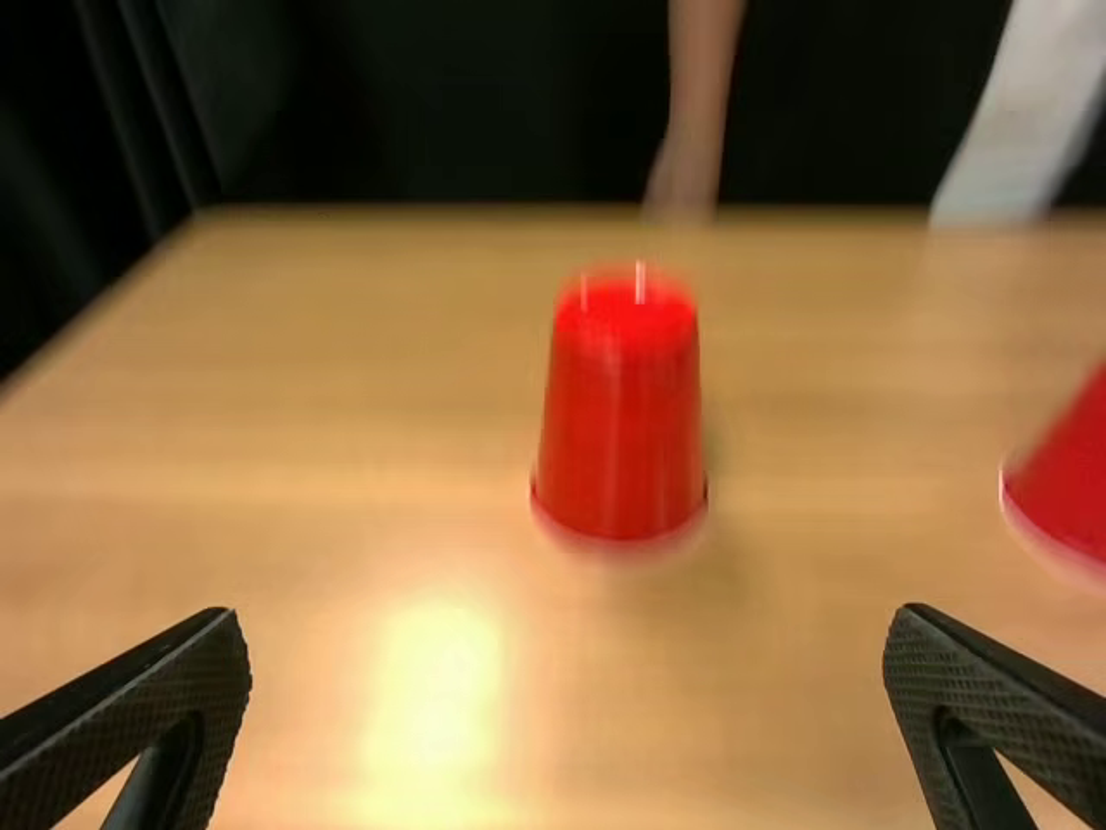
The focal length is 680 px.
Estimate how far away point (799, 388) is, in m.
0.428
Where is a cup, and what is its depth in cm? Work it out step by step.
Location: (619, 476)
Edges: (545, 402), (699, 402)
Span in the image = 699 - 545 = 154 px
True span: about 6.9 cm
Depth = focal length * true span / span in the image = 680 * 6.9 / 154 = 30.5 cm
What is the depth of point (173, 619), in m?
0.309
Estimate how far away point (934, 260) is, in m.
0.553
